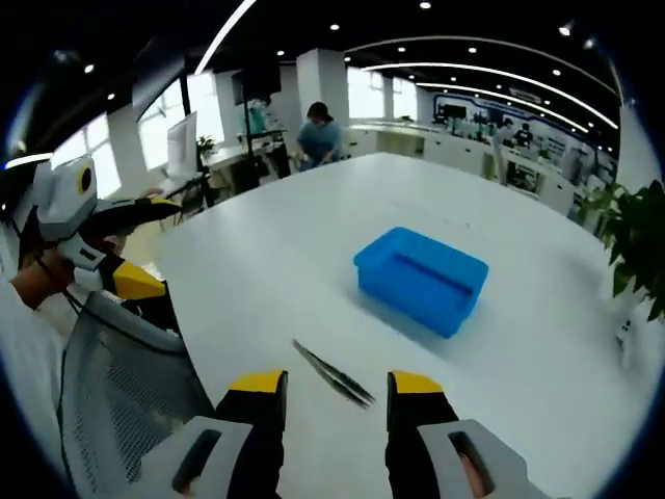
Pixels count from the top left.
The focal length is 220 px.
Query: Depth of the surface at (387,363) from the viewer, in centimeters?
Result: 22.9 centimeters
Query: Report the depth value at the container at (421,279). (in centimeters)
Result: 32.4 centimeters
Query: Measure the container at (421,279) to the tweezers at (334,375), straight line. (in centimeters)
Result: 19.8 centimeters
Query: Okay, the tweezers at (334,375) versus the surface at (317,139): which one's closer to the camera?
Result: the tweezers at (334,375)
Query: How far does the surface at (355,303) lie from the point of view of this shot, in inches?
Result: 12.0 inches
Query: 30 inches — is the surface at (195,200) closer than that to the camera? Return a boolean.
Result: false
